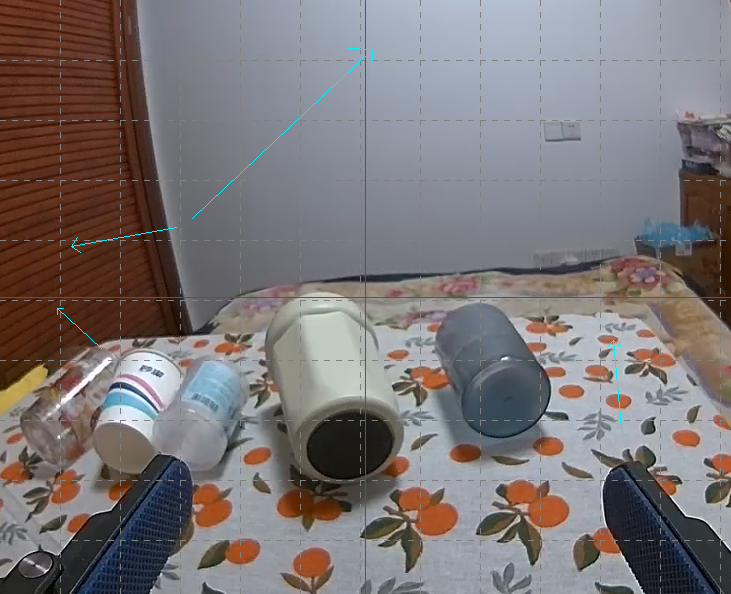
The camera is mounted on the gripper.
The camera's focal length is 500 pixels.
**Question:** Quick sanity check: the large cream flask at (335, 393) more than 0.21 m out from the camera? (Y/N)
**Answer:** Y.

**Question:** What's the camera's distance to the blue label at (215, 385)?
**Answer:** Around 0.35 m.

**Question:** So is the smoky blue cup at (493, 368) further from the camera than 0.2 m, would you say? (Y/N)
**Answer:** Y.

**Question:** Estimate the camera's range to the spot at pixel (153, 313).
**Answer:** Around 1.40 m.

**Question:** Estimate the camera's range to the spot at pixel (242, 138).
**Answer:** Around 2.30 m.

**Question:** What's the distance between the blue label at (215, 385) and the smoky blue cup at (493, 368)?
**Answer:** Around 0.20 m.

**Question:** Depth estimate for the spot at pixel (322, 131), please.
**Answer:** Around 2.23 m.

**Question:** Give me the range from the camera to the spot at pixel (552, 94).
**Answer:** Around 2.01 m.

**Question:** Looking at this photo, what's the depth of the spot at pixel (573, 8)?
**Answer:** Around 1.85 m.

